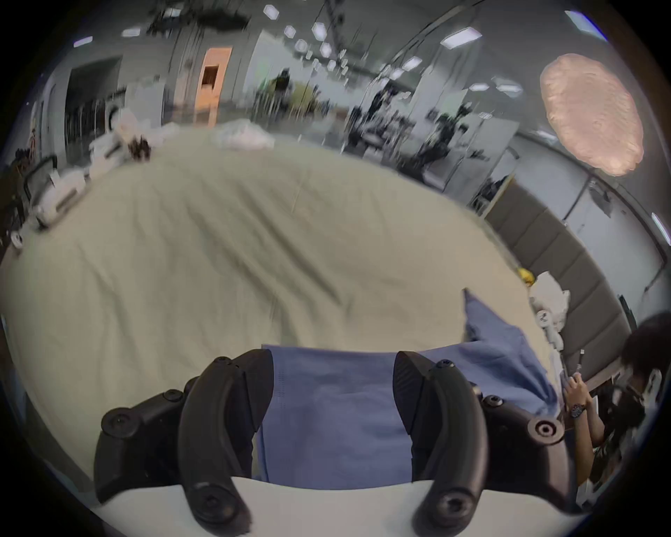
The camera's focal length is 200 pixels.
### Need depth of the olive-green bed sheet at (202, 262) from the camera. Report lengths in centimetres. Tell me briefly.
From the lens, the olive-green bed sheet at (202, 262) is about 20.7 centimetres away.

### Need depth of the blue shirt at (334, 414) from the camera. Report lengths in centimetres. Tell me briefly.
From the lens, the blue shirt at (334, 414) is about 14.6 centimetres away.

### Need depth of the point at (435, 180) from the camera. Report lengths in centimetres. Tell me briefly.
From the lens, the point at (435, 180) is about 227.5 centimetres away.

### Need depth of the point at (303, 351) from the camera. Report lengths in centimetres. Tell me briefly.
From the lens, the point at (303, 351) is about 17.9 centimetres away.

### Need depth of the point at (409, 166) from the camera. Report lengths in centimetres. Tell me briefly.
From the lens, the point at (409, 166) is about 221.7 centimetres away.

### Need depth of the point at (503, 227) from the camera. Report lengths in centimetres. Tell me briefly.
From the lens, the point at (503, 227) is about 85.0 centimetres away.

